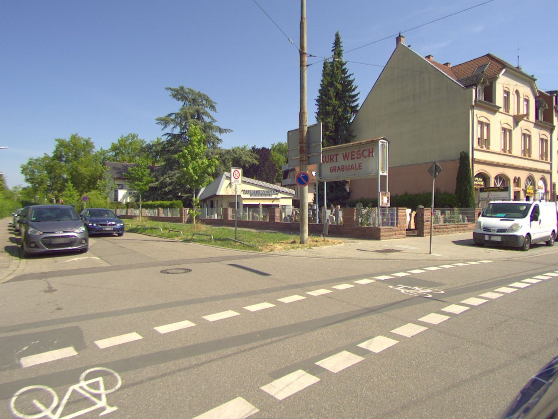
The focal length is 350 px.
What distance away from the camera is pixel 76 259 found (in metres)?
9.34

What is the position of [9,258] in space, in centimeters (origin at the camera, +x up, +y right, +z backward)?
(-131, -750, -934)

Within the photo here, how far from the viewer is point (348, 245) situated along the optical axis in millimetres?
12946

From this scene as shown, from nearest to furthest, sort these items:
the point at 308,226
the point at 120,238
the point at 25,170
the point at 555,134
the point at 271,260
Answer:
the point at 271,260
the point at 120,238
the point at 308,226
the point at 555,134
the point at 25,170

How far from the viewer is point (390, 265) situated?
359 inches

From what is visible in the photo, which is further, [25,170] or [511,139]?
[25,170]

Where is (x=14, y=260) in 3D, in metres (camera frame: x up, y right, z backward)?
(-1.32, -7.13, -9.05)

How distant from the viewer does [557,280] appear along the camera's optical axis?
7.41 metres

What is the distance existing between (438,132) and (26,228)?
93.0ft

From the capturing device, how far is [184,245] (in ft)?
43.0

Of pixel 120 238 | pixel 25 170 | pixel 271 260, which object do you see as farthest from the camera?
pixel 25 170

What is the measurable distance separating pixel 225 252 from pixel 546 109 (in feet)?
132

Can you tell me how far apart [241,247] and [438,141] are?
76.3ft

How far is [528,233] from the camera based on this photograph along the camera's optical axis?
13808 mm

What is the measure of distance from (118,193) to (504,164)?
60749 millimetres

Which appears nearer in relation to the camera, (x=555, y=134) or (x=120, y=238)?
(x=120, y=238)

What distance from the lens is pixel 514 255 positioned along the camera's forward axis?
11830mm

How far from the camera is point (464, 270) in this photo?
8.44 metres

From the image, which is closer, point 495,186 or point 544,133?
point 495,186

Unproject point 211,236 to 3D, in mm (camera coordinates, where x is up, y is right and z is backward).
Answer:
(-1130, -2988, -15076)

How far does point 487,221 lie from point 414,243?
10.8 feet

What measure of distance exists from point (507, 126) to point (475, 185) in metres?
7.01

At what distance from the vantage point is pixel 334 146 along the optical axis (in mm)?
18136
